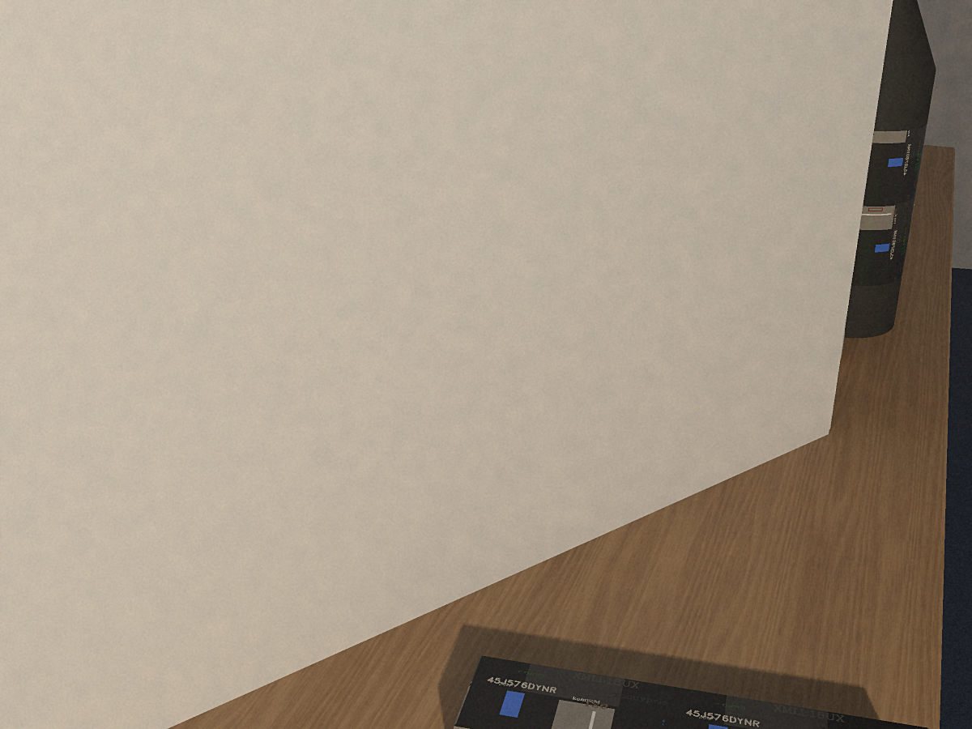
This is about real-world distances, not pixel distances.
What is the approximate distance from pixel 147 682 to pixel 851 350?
0.55m

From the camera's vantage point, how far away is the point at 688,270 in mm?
604

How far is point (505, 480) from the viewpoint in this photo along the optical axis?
575mm

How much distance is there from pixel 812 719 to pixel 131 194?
1.032 feet

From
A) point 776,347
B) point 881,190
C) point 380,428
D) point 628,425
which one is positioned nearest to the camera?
point 380,428

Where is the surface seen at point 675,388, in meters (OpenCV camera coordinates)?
(0.099, 0.012, 0.630)

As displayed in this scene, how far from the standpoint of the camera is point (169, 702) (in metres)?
0.50

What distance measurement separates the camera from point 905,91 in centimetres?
79.4

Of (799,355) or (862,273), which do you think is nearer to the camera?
(799,355)

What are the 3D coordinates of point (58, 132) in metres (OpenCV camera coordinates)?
(-0.137, -0.074, 0.389)

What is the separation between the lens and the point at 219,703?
514mm

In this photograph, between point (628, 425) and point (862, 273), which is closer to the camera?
point (628, 425)

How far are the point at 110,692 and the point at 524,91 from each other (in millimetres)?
293

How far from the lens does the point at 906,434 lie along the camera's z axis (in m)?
0.74

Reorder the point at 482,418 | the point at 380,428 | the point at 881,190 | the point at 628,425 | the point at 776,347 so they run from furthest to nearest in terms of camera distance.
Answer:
1. the point at 881,190
2. the point at 776,347
3. the point at 628,425
4. the point at 482,418
5. the point at 380,428

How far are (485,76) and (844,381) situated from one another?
1.367 feet

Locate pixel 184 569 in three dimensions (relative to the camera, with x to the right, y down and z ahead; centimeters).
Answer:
(-11.9, 8.1, 47.9)

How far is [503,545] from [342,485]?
11.0cm

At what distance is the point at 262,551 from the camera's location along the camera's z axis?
0.50 m

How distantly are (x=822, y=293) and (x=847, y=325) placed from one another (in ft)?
0.64

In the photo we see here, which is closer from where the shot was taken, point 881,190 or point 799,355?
point 799,355

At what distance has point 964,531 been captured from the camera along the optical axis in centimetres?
217.3

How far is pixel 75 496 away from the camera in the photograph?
0.44 m
